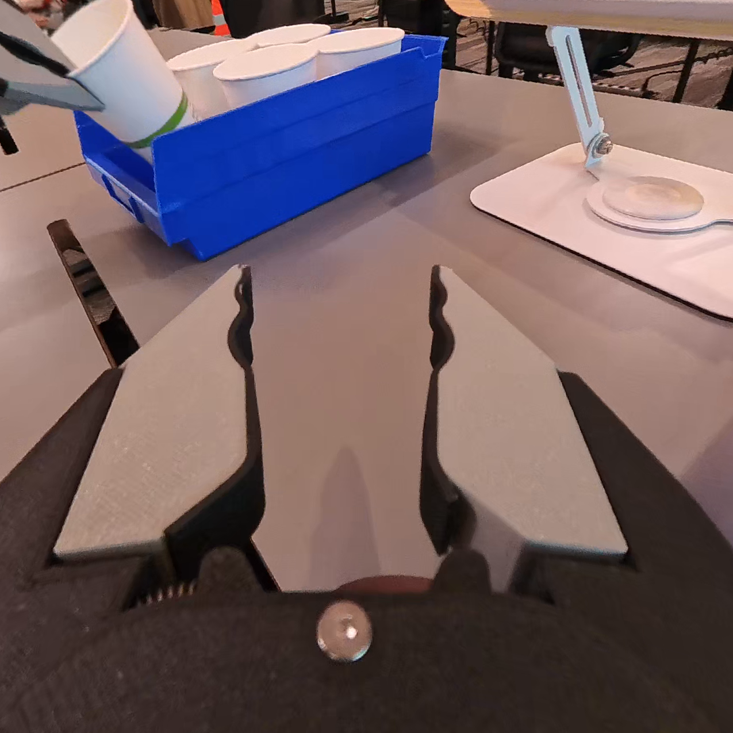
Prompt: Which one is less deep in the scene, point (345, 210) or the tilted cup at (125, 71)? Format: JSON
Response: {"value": "tilted cup at (125, 71)"}

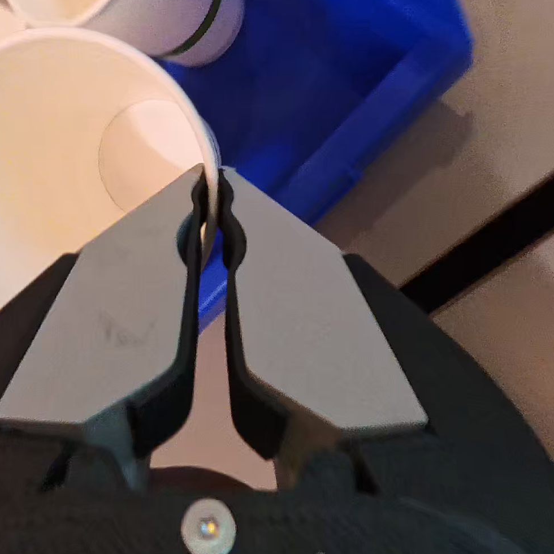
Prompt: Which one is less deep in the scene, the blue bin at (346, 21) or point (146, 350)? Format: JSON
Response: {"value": "point (146, 350)"}

